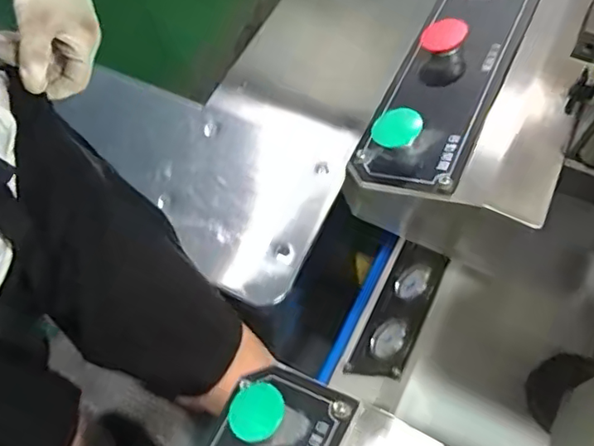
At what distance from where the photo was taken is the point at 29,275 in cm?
55.1

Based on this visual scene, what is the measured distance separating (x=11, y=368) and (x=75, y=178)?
246 millimetres

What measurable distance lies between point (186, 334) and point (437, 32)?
1.310ft

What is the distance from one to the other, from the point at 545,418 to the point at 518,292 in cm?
13.3

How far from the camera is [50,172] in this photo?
571 mm

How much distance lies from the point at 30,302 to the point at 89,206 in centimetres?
11.3

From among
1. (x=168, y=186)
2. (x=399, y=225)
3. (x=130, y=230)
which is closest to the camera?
(x=399, y=225)

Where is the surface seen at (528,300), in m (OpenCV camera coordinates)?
(0.258, 0.086, 0.647)

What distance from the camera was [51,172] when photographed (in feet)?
1.874

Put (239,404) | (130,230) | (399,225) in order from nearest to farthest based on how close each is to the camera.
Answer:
1. (239,404)
2. (399,225)
3. (130,230)

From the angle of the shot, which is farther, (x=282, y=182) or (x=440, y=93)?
(x=282, y=182)

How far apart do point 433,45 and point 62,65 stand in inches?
13.37

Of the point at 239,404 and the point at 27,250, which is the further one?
the point at 27,250

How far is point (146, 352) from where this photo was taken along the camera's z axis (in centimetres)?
61.4

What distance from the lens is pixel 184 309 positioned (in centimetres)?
62.7

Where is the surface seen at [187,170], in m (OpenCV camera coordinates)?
(-0.154, -0.074, 0.786)

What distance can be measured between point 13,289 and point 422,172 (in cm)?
39.4

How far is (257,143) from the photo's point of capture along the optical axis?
0.818m

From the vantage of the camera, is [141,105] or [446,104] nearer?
[446,104]

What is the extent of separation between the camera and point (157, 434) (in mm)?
1292

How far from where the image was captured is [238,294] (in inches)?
27.44

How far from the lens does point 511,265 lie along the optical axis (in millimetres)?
659

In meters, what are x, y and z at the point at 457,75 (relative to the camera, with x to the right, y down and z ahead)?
(0.141, -0.130, 0.497)
